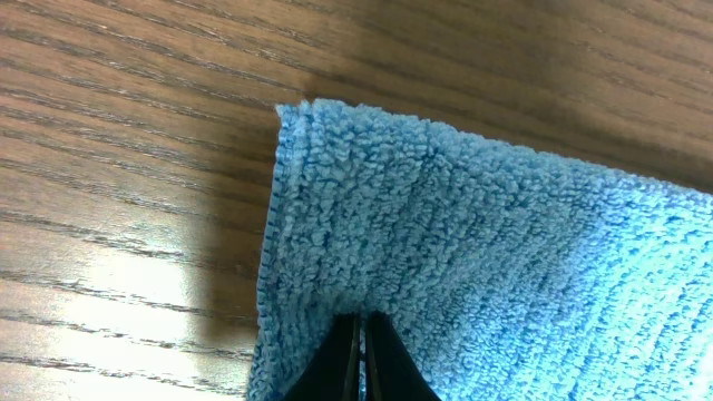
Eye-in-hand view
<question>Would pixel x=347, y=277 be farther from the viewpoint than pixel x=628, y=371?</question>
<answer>No.</answer>
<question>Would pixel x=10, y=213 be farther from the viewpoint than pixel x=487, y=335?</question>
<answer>No.</answer>
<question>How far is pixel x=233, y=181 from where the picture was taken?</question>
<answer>8.5 centimetres.</answer>
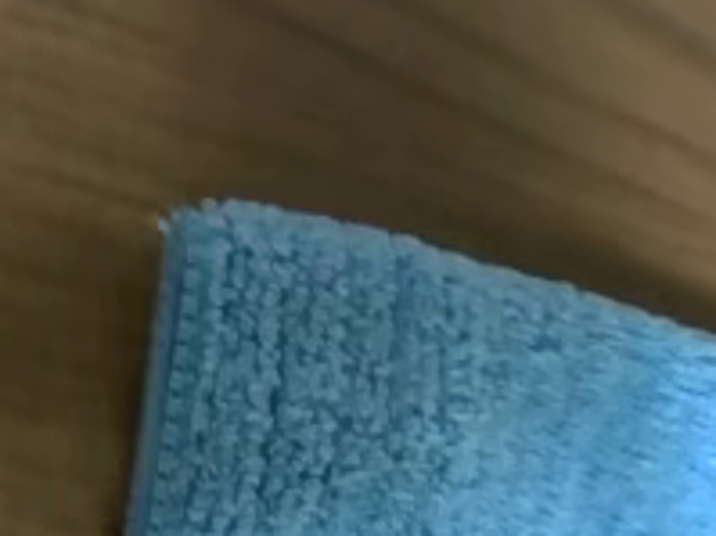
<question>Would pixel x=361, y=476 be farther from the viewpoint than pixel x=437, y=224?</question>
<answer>No.</answer>
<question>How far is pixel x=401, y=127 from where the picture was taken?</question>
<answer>18.1 centimetres.</answer>
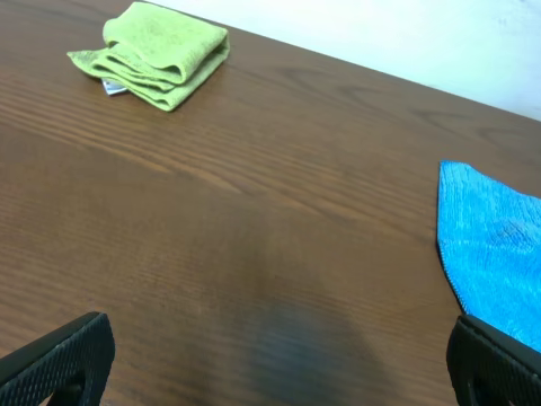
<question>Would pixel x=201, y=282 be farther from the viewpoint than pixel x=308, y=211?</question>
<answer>No.</answer>
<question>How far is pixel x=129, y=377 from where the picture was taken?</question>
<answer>20.1 centimetres.</answer>
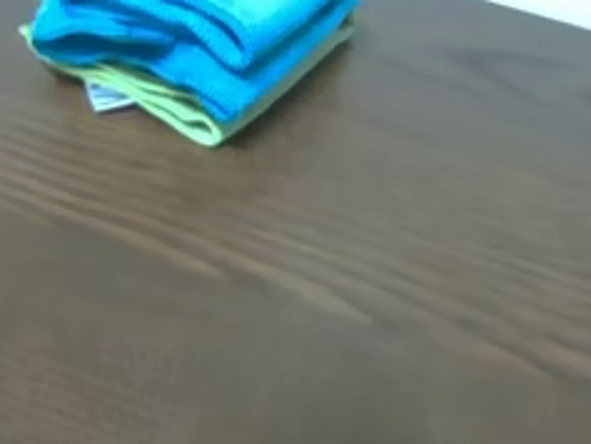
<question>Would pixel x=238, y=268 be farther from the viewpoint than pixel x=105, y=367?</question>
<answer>Yes.</answer>
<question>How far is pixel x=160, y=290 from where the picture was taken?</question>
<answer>31.8 centimetres.</answer>
